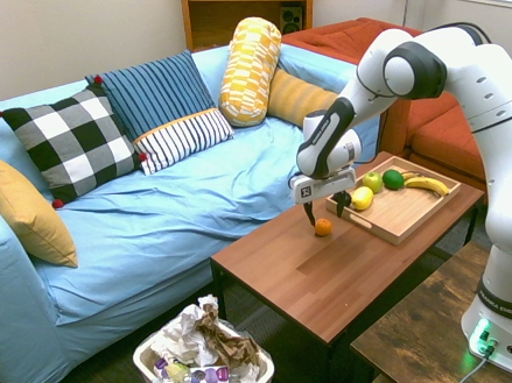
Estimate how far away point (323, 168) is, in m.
1.114
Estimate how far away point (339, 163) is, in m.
1.152
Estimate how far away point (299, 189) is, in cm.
129.0
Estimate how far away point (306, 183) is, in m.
1.290
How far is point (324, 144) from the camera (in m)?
1.072
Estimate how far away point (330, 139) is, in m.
1.051
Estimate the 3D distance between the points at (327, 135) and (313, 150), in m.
0.064
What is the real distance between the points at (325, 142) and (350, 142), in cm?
11.6
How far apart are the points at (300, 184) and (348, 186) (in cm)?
15.6
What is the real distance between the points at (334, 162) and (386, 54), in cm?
31.3
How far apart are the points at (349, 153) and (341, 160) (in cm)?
3.1
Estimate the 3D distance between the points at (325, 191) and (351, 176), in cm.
8.8
